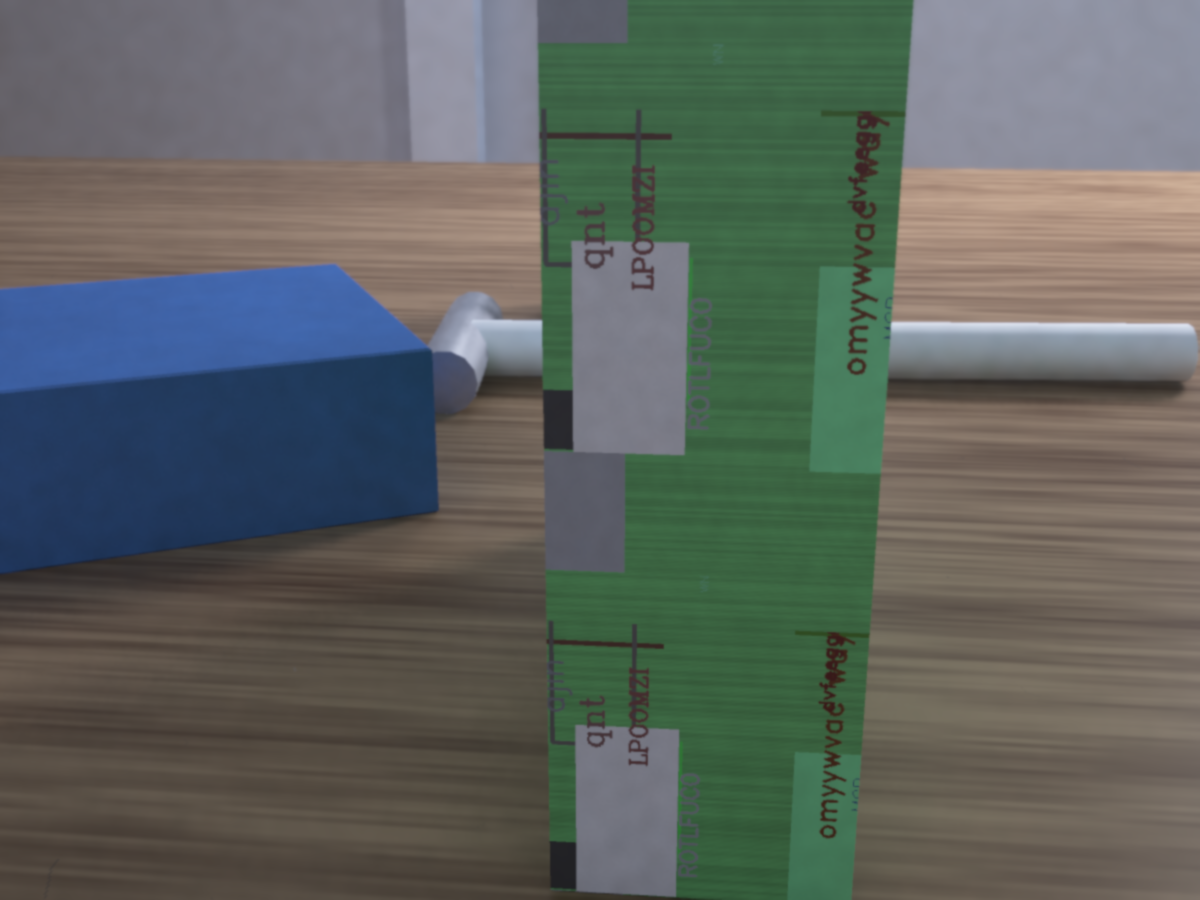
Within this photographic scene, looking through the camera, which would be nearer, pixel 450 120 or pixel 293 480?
pixel 293 480

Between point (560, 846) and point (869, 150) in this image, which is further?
point (560, 846)

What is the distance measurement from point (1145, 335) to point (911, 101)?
2468 mm

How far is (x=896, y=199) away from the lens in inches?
8.71

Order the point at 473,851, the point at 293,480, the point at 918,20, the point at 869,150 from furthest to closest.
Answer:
the point at 918,20, the point at 293,480, the point at 473,851, the point at 869,150

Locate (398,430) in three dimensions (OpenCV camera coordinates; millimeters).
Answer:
(-65, -6, 448)

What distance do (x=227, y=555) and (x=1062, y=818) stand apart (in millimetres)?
257

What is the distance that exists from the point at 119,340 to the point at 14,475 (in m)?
0.065

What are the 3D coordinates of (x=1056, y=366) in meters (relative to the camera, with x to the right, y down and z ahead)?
(0.197, -0.036, 0.597)

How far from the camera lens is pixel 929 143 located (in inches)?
116.02

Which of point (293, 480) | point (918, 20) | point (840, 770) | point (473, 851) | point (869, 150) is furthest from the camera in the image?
point (918, 20)

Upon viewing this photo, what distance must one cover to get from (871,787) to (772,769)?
0.058 metres

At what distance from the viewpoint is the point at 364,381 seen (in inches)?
17.26

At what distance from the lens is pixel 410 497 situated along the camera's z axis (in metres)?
0.457

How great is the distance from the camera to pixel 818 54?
0.215m

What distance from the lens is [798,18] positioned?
21.4 centimetres

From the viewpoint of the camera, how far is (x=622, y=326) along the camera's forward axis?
0.762 ft

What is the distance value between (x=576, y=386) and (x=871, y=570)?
0.061m

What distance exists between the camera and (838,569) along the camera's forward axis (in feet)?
0.797

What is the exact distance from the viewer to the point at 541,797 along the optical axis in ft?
0.992

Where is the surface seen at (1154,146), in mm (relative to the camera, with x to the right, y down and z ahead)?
(1150, -629, 2863)

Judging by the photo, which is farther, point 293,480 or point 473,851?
point 293,480

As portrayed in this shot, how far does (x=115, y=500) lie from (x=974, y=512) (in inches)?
10.86
